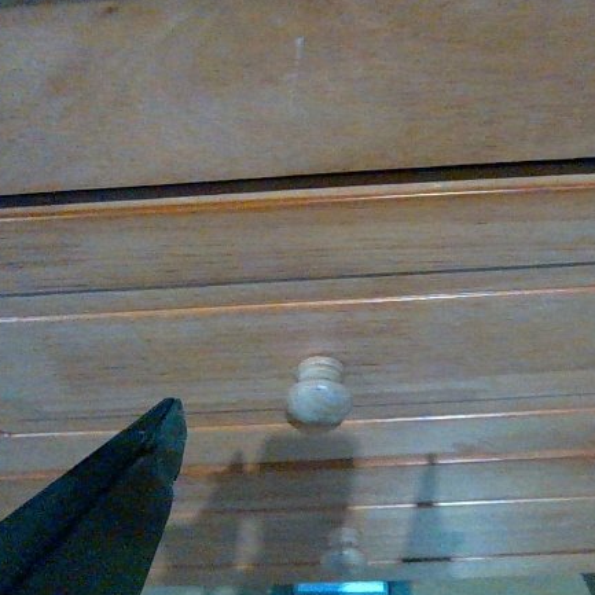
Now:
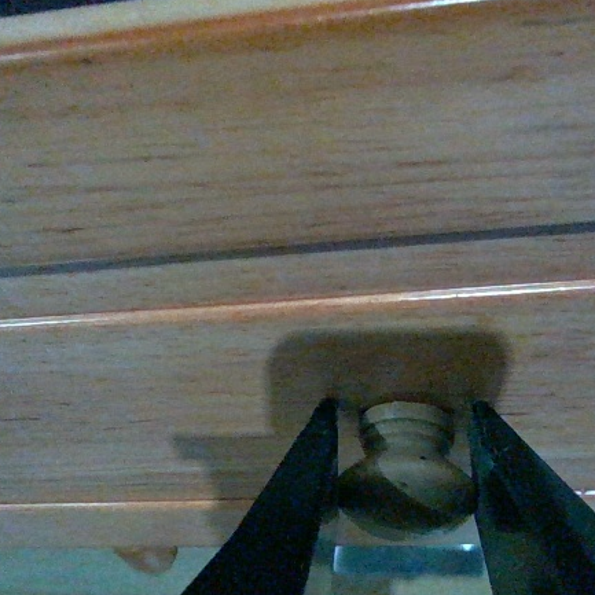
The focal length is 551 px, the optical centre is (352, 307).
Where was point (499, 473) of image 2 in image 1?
on the gripper
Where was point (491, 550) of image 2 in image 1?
on the gripper
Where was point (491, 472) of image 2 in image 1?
on the gripper
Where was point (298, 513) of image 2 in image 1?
on the gripper
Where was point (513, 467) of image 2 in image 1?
on the gripper
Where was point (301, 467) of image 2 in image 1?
on the gripper
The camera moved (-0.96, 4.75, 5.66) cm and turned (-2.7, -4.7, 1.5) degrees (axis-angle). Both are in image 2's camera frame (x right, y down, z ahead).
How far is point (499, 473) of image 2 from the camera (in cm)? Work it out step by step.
Same point in image 1: it moves with the camera, so can't triangulate
Estimated depth ≈ 7.9 cm
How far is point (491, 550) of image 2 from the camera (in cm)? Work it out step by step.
Same point in image 1: it moves with the camera, so can't triangulate
Estimated depth ≈ 8.3 cm
